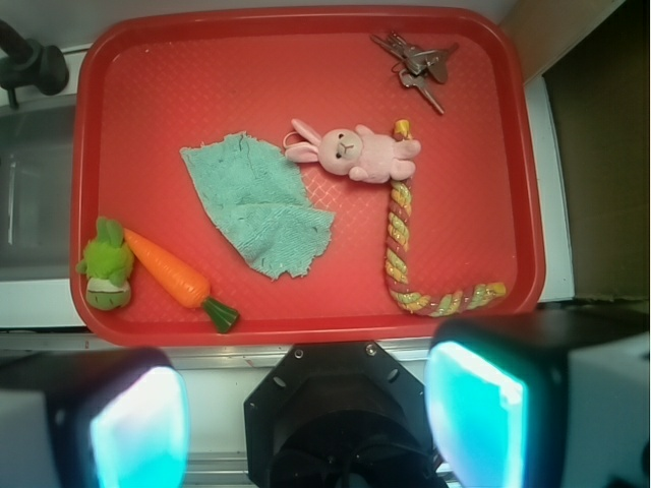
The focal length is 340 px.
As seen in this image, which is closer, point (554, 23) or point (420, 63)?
point (554, 23)

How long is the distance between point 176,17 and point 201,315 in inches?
11.17

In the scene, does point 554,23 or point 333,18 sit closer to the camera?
point 554,23

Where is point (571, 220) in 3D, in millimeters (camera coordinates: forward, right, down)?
(304, 250, -27)

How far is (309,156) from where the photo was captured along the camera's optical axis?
0.953 feet

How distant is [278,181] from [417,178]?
0.413ft

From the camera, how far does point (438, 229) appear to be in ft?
0.979

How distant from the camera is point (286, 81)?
31.1cm

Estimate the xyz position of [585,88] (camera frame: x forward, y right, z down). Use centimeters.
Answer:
(27.3, 24.7, -14.3)

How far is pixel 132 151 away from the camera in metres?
0.303

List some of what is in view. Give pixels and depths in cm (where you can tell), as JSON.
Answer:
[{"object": "pink bunny", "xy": [355, 153], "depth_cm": 26.7}, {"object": "silver keys", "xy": [414, 60], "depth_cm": 30.5}, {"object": "coloured rope", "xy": [398, 234]}, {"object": "red tray", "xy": [306, 42], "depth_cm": 31.5}, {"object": "teal cloth", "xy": [259, 203], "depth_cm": 29.0}]

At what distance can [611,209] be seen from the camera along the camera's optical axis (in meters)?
0.260

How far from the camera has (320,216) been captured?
290 millimetres

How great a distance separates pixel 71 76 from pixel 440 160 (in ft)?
1.219

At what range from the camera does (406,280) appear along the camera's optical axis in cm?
28.6

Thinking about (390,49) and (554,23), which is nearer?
(554,23)

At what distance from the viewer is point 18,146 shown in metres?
0.307

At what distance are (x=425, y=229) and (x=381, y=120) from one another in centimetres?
10.8
